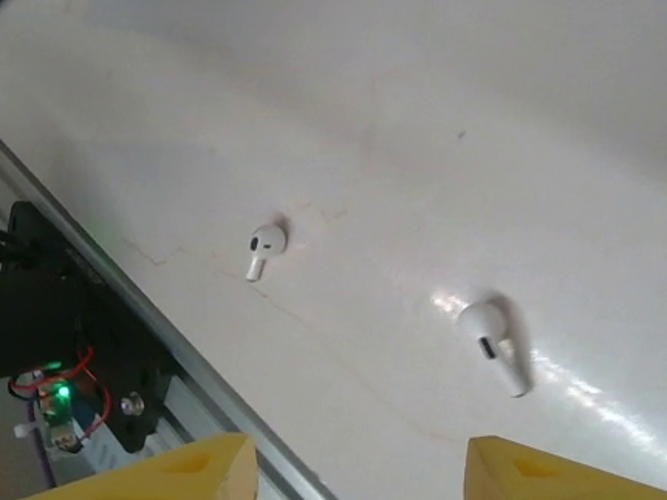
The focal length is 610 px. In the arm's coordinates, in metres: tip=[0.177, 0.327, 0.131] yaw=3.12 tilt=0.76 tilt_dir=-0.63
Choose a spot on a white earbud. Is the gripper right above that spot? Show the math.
White earbud: at (268, 242)
Going straight down, the gripper lands at: (596, 340)
Gap right in the picture: about -0.136 m
Gap up in the picture: about 0.026 m
Picture right, in the arm's axes = (cos(yaw), sin(yaw)) = (cos(3.12), sin(3.12)) = (-1.000, 0.022)
Picture up, in the arm's axes = (-sin(yaw), cos(yaw)) = (-0.022, -1.000)
Move = gap right * picture right + gap up * picture up = -0.136 * (-1.000, 0.022) + 0.026 * (-0.022, -1.000) = (0.135, -0.029) m
Target = tip + move = (0.177, 0.327) + (0.135, -0.029) = (0.312, 0.298) m
Length of the move = sqrt(0.135^2 + (-0.029)^2) = 0.138 m
Lined up (within 0.02 m)? 0.138 >= 0.02, so no
